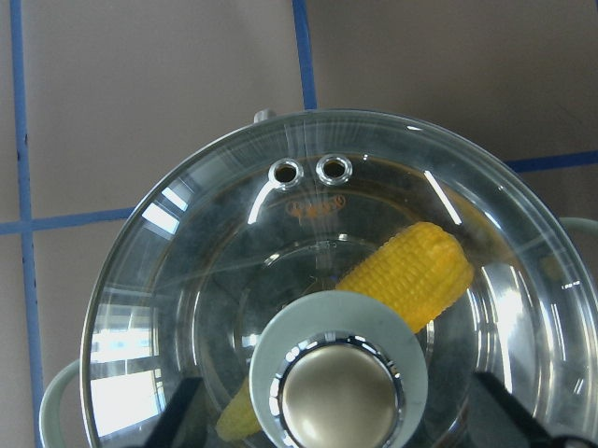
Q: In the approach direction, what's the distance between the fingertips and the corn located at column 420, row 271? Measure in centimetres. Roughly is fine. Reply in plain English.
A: The remaining forward travel before the fingers are even with the corn located at column 420, row 271 is 8 cm.
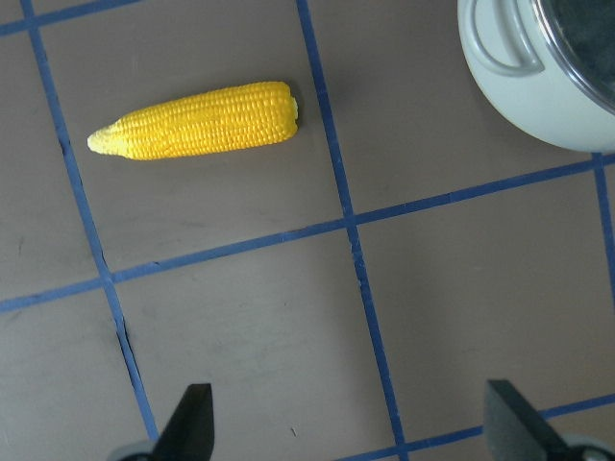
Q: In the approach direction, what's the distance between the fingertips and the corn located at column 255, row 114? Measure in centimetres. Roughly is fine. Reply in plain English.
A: The remaining forward travel before the fingers are even with the corn located at column 255, row 114 is 22 cm.
